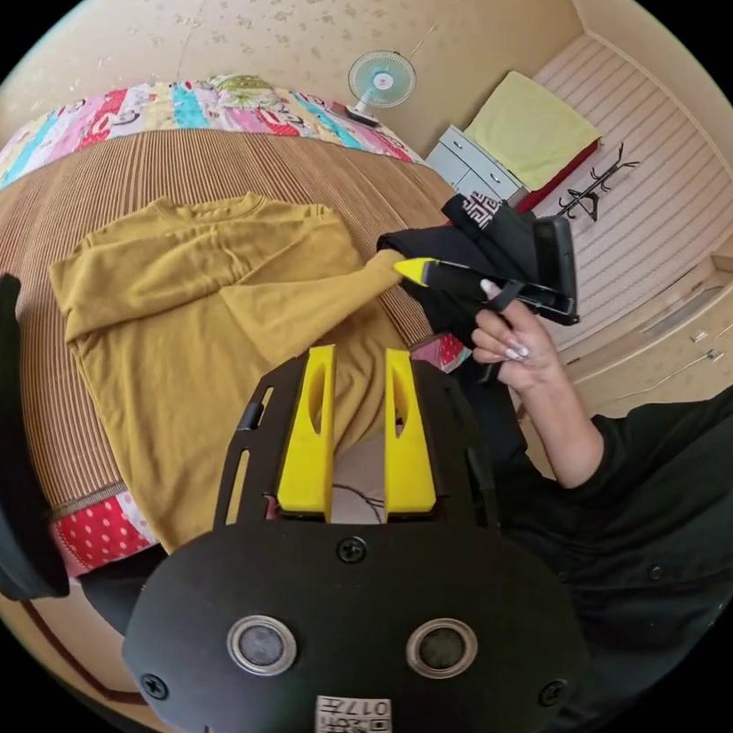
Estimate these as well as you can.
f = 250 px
The estimated depth of the spot at pixel (x=519, y=273) from the camera is 726 mm.
The distance between the lens and the spot at pixel (x=169, y=358) is 333 mm.
From where the picture was taken, the spot at pixel (x=273, y=195) is about 650 mm away.
